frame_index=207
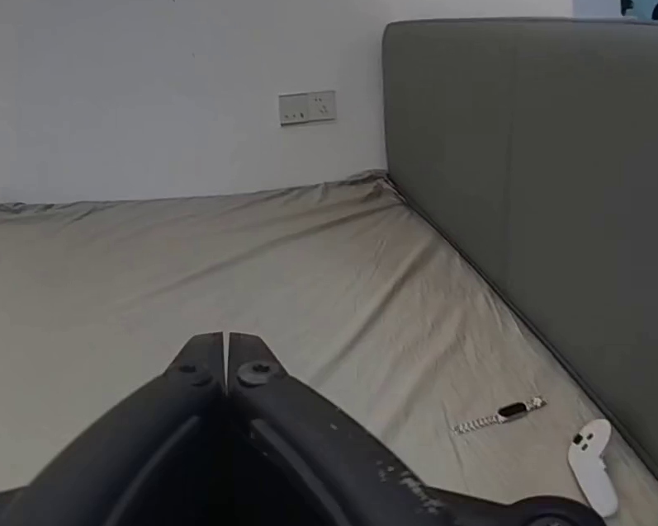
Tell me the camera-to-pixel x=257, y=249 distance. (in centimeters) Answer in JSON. {"value_cm": 111}
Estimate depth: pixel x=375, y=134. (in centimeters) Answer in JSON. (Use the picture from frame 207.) {"value_cm": 146}
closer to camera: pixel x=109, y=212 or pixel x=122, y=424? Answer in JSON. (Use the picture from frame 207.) {"value": "pixel x=122, y=424"}
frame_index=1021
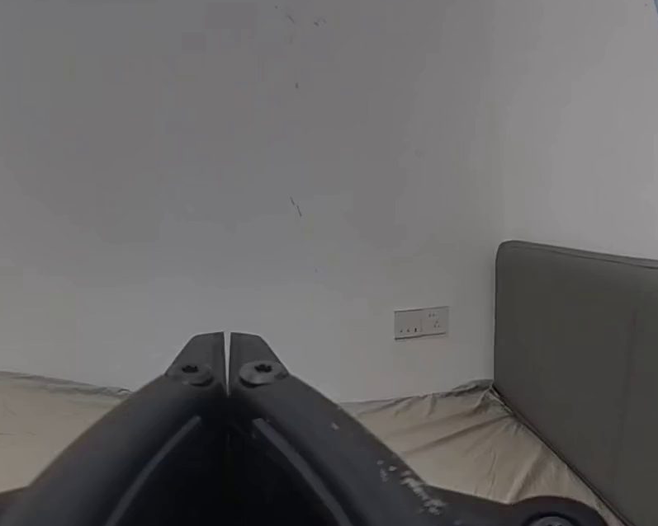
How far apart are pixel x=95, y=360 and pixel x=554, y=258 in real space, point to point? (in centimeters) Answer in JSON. {"value_cm": 145}
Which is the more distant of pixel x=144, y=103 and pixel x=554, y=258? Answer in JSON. {"value": "pixel x=144, y=103"}
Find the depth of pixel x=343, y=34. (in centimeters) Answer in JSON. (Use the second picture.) {"value_cm": 142}
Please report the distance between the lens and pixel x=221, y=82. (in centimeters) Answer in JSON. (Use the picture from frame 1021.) {"value_cm": 142}
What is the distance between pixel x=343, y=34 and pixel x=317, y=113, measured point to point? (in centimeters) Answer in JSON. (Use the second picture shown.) {"value_cm": 29}
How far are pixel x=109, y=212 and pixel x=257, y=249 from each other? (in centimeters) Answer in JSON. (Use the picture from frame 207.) {"value_cm": 55}
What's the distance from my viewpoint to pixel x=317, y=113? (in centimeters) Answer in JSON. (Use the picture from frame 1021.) {"value_cm": 144}
